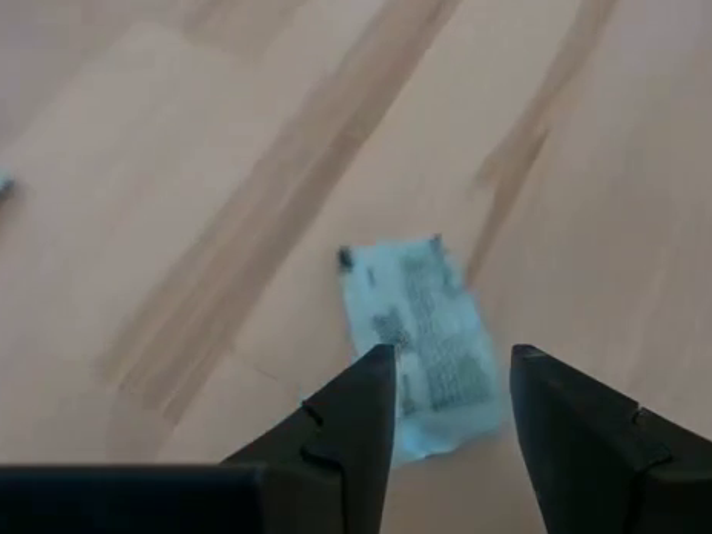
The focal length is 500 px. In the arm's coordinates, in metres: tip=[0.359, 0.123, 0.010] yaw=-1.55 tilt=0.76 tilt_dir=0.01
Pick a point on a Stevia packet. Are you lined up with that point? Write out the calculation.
Stevia packet: at (419, 341)
Spot straight below the gripper: (446, 375)
Gap right in the image ≈ -0.006 m
Gap up in the image ≈ 0.008 m
Image right, in the arm's axes = (cos(yaw), sin(yaw)) = (cos(-1.55), sin(-1.55)) = (0.021, -1.000)
Image up, in the arm's axes = (-sin(yaw), cos(yaw)) = (1.000, 0.021)
Move = gap right × image right + gap up × image up = -0.006 × (0.021, -1.000) + 0.008 × (1.000, 0.021) = (0.008, 0.006) m
Goal = tip + move = (0.359, 0.123) + (0.008, 0.006) = (0.367, 0.129) m
Distance to move = √(0.008² + 0.006²) = 0.010 m
Lined up (within 0.02 m)? 0.010 < 0.02, so yes
